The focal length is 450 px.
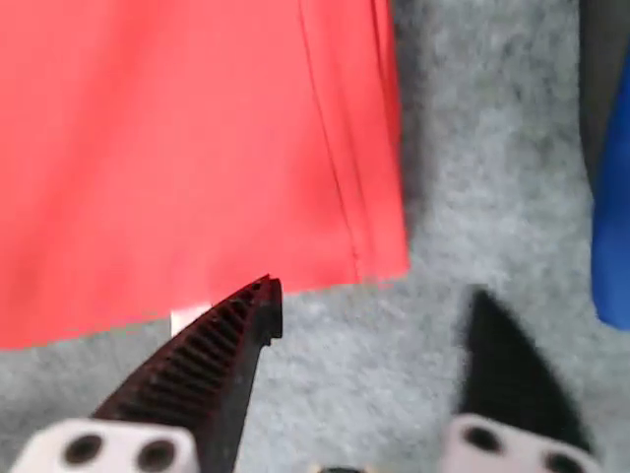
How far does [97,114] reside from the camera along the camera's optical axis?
0.15 metres

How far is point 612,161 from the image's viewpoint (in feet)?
0.39

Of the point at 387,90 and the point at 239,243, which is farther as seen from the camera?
the point at 239,243

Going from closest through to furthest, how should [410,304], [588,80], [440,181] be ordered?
[588,80]
[440,181]
[410,304]

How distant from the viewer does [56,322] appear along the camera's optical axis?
0.19m

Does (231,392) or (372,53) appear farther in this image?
(372,53)

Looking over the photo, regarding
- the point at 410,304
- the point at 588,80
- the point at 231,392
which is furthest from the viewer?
the point at 410,304

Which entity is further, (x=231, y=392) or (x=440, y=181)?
(x=440, y=181)

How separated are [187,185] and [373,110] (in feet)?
0.23

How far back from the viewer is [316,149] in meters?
0.15

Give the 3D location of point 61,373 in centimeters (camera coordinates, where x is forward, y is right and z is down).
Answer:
(20.5, -11.3, 6.5)

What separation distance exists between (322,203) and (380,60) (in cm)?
5.1

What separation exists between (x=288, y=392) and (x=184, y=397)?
0.12 meters

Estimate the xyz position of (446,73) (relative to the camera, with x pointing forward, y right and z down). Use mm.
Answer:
(138, 42, -48)

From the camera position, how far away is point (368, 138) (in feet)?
0.48

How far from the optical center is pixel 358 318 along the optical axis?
0.18 m

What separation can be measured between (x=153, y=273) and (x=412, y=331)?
0.353 feet

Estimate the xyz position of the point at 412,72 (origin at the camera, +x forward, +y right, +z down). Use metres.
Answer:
(0.138, 0.032, -0.049)

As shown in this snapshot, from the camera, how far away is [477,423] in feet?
0.25

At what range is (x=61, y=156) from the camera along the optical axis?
6.13 inches

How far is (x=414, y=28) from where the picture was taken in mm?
133

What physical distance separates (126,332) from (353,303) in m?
0.10

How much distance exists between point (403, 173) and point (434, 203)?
1.6cm
